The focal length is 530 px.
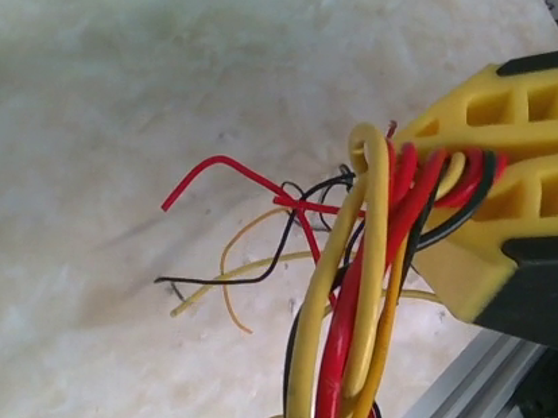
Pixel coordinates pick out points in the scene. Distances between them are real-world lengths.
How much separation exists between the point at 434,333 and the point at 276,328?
128mm

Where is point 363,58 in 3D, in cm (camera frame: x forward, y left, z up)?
(41.7, -6.6, 11.6)

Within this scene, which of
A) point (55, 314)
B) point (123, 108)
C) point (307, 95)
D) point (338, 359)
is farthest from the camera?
point (307, 95)

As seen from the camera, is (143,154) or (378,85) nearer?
(143,154)

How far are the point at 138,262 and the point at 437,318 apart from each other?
0.216 m

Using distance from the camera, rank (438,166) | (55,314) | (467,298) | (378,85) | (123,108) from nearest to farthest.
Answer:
(438,166), (467,298), (55,314), (123,108), (378,85)

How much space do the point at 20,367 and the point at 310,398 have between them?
22.9 cm

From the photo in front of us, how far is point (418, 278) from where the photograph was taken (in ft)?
1.244

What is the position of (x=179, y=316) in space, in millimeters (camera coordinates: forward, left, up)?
(292, 54, -59)

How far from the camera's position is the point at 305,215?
34.4 cm

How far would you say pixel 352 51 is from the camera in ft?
1.356

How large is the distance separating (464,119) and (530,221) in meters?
0.031

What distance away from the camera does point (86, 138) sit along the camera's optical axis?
29.8 centimetres

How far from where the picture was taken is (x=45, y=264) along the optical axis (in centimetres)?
26.9

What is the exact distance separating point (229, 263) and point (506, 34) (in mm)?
387

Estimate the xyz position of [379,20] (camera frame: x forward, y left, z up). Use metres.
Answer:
(0.438, -0.082, 0.152)

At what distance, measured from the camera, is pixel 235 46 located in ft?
1.190

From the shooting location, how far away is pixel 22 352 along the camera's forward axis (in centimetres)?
25.2

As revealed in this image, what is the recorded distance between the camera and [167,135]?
32.1 centimetres

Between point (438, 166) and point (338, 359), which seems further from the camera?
point (438, 166)

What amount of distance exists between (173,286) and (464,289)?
20.6cm

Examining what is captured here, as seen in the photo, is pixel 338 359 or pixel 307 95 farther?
pixel 307 95

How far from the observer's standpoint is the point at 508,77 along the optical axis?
125 mm
